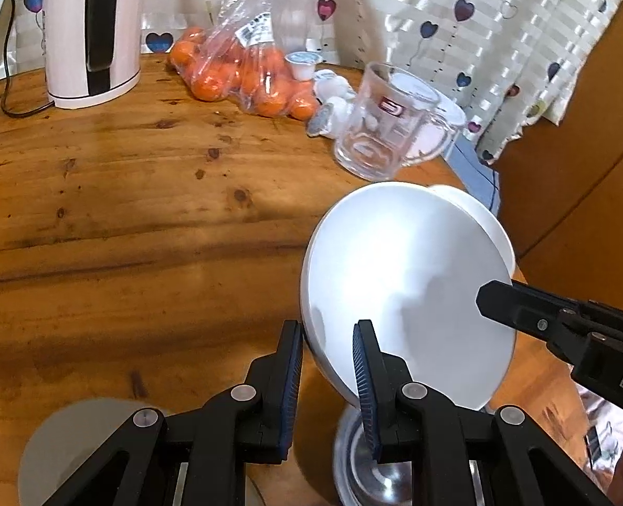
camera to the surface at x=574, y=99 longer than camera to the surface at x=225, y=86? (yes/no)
Yes.
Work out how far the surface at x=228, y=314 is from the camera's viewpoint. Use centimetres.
22.6 centimetres or so.
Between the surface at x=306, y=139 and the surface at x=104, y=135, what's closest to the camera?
The closer one is the surface at x=104, y=135.
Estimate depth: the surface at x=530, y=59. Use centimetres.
That's 60.4 centimetres.
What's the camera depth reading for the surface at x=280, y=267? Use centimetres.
I'd say 26.1 centimetres.
